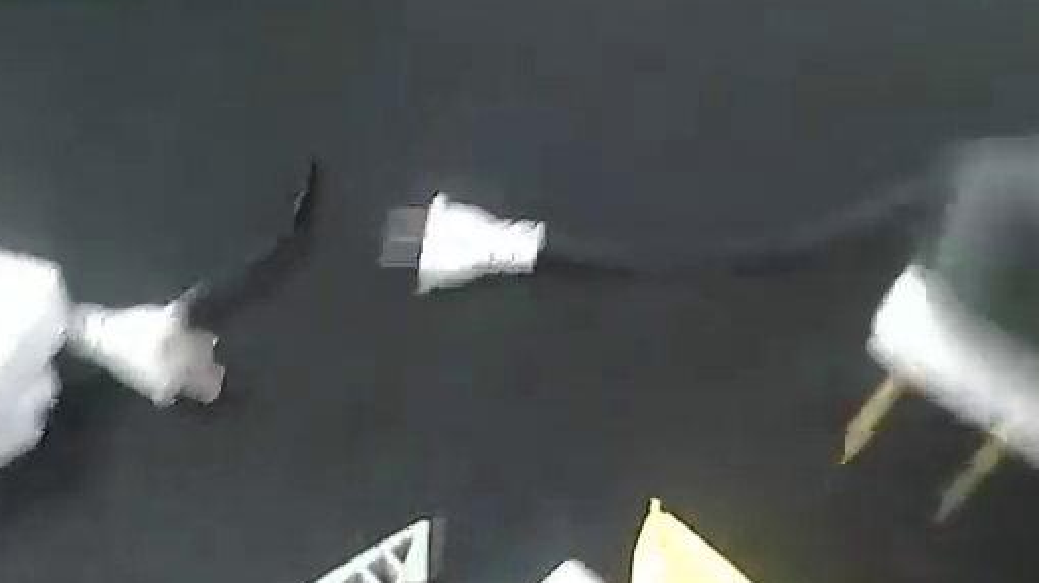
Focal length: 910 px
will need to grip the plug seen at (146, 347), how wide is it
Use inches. around 1.2 inches
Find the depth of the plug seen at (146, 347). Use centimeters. around 29.1 centimeters
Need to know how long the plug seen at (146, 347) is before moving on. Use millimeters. around 47 millimeters
